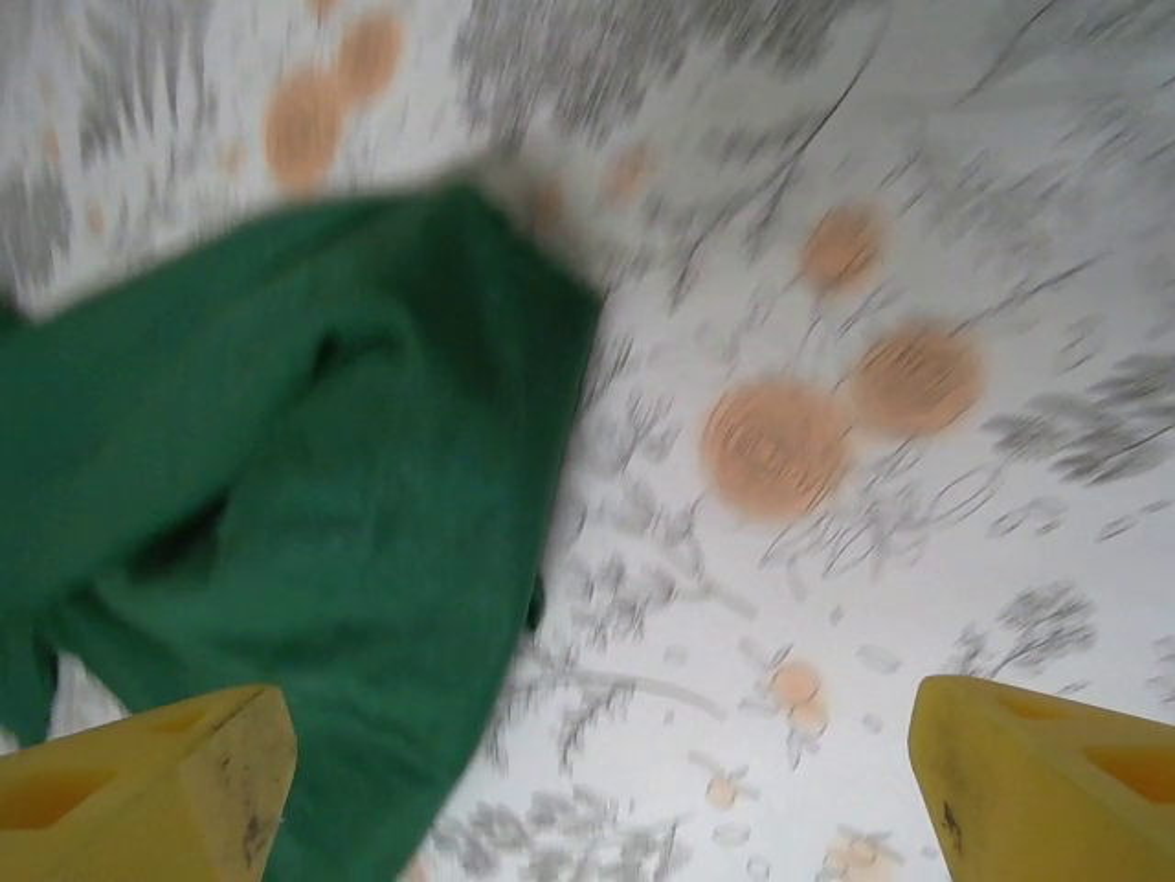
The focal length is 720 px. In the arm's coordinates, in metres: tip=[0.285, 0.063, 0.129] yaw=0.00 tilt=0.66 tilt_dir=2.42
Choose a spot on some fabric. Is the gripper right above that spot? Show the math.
Fabric: pixel (283, 451)
Spot straight below the gripper: (813, 561)
Offset right in the picture ≈ -0.145 m
Offset up in the picture ≈ 0.032 m
Picture right, in the arm's axes = (cos(yaw), sin(yaw)) = (cos(0.00), sin(0.00)) = (1.000, 0.000)
Picture up, in the arm's axes = (-sin(yaw), cos(yaw)) = (0.000, 1.000)
Move = offset right × picture right + offset up × picture up = -0.145 × (1.000, 0.000) + 0.032 × (0.000, 1.000) = (-0.145, 0.032) m
Goal = tip + move = (0.285, 0.063) + (-0.145, 0.032) = (0.140, 0.095) m
Distance to move = √((-0.145)² + 0.032²) = 0.148 m
Lined up (within 0.02 m)? 0.148 ≥ 0.02, so no
